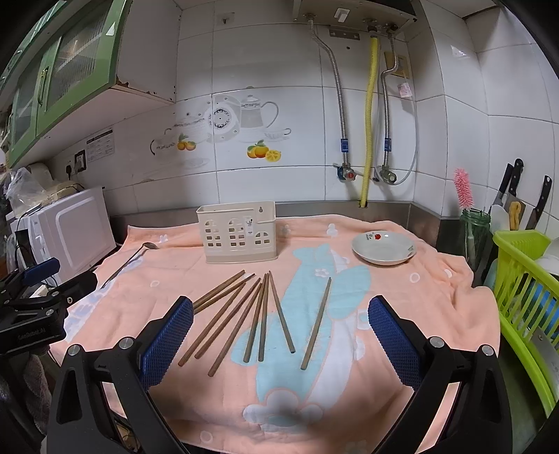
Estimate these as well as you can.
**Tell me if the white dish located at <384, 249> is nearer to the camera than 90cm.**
Yes

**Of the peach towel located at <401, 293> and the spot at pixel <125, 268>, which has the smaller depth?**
The nearer to the camera, of the peach towel located at <401, 293> and the spot at pixel <125, 268>, is the peach towel located at <401, 293>.

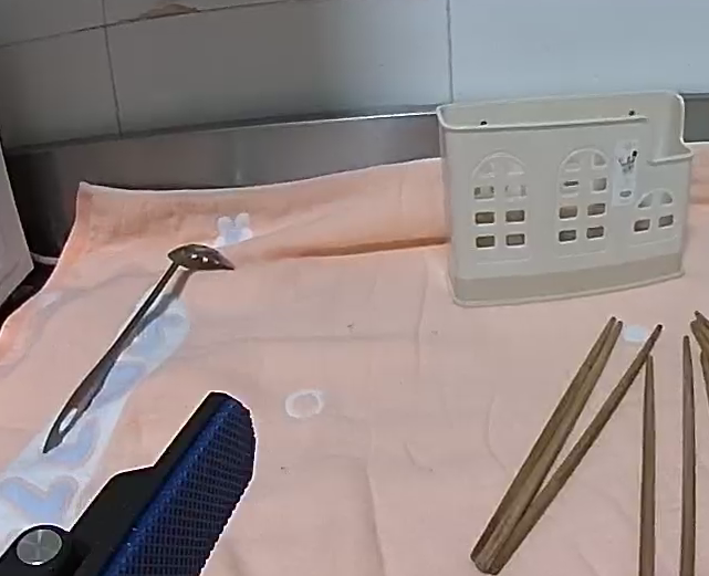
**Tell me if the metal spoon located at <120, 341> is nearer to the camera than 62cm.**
Yes

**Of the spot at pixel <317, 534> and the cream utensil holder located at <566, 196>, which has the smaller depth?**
The nearer to the camera, of the spot at pixel <317, 534> and the cream utensil holder located at <566, 196>, is the spot at pixel <317, 534>.

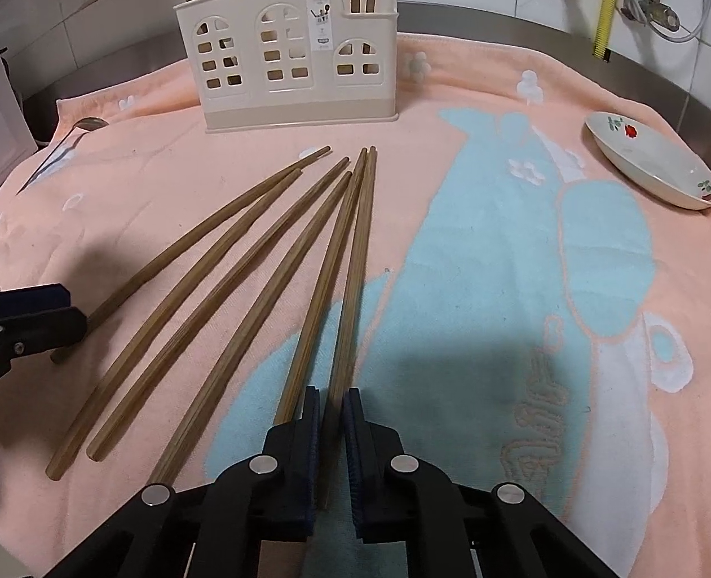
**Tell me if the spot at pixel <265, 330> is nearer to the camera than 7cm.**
No

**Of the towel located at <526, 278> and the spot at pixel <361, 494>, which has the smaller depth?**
The nearer to the camera, of the towel located at <526, 278> and the spot at pixel <361, 494>, is the spot at pixel <361, 494>.

